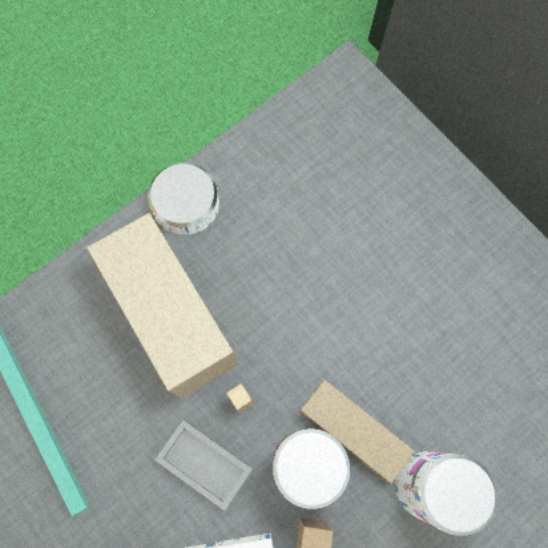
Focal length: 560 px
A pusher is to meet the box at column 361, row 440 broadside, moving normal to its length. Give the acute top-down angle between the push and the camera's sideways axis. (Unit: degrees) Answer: Approx. 54 deg
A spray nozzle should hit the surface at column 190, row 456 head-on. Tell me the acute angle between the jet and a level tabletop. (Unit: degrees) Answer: Approx. 90 deg
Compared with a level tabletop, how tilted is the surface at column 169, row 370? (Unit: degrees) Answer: Approx. 0 deg
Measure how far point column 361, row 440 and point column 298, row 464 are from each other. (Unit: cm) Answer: Approx. 11 centimetres
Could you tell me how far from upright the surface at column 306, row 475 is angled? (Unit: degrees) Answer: Approx. 90 deg
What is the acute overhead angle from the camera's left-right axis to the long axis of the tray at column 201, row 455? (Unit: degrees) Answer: Approx. 34 deg
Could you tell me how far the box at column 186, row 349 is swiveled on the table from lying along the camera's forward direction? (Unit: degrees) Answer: Approx. 35 deg
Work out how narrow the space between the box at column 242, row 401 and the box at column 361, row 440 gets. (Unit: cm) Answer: Approx. 5 centimetres
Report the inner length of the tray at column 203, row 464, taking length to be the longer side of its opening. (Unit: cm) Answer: Approx. 8 centimetres
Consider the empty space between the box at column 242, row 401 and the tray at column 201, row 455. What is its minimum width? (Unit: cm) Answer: Approx. 4 centimetres
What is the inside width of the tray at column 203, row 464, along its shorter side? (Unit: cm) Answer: Approx. 4 centimetres
